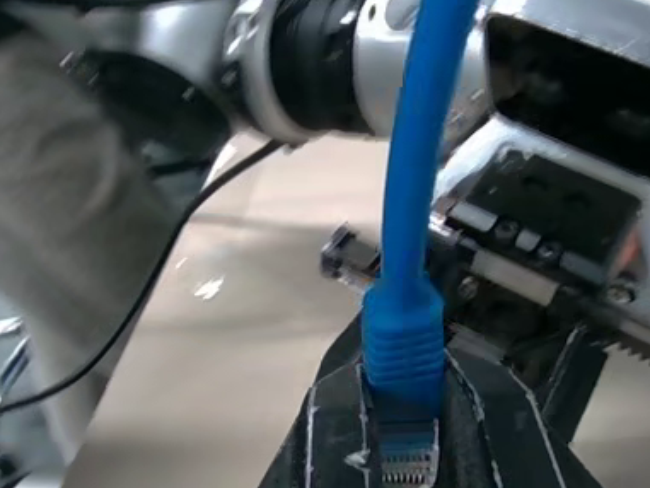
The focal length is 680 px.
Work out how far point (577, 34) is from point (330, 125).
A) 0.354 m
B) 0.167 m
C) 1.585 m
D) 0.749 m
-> B) 0.167 m
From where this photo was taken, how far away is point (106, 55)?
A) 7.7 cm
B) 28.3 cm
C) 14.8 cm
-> B) 28.3 cm
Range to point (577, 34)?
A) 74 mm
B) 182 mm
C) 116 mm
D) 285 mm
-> C) 116 mm
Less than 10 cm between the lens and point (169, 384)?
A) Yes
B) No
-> B) No
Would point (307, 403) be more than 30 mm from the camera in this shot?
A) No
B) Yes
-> B) Yes
